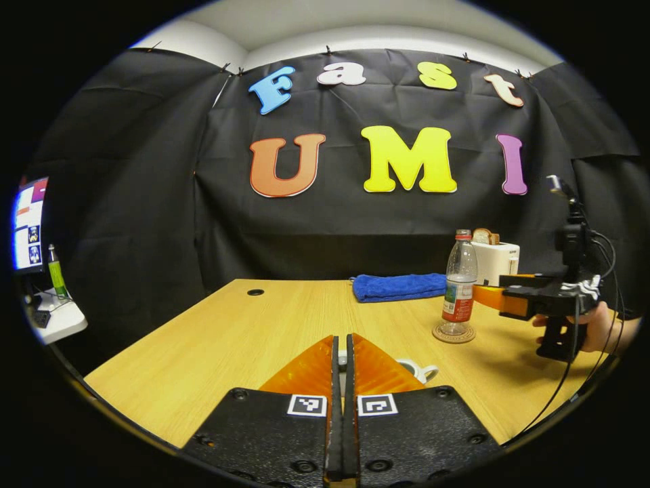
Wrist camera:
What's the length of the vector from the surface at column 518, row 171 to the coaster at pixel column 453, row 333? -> 80.1 centimetres
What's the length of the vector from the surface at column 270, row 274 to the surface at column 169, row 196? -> 54.2 centimetres
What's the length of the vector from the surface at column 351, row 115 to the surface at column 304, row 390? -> 90.8 centimetres
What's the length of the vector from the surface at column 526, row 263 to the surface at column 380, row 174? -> 73.5 centimetres
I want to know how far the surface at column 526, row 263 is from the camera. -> 58.0 centimetres
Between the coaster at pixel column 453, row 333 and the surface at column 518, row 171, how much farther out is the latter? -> 23.9 centimetres
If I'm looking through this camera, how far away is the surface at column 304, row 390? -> 7.7 centimetres
